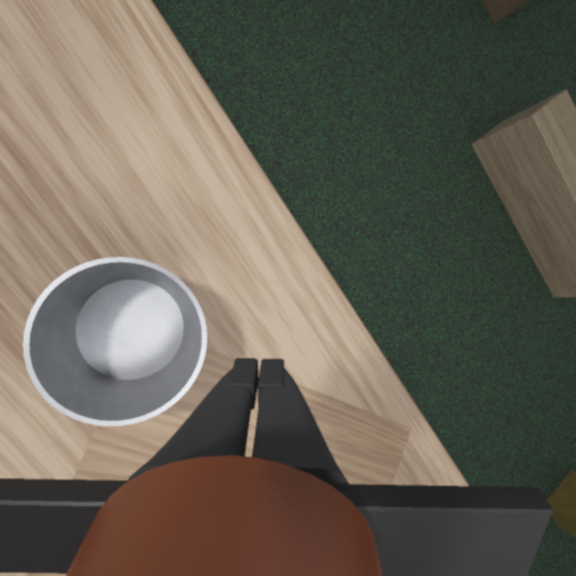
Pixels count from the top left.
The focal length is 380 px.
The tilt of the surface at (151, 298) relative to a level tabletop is 0°.
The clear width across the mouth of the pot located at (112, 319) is 4 inches.
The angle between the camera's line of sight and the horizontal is 72°.
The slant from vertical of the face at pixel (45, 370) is 1°.
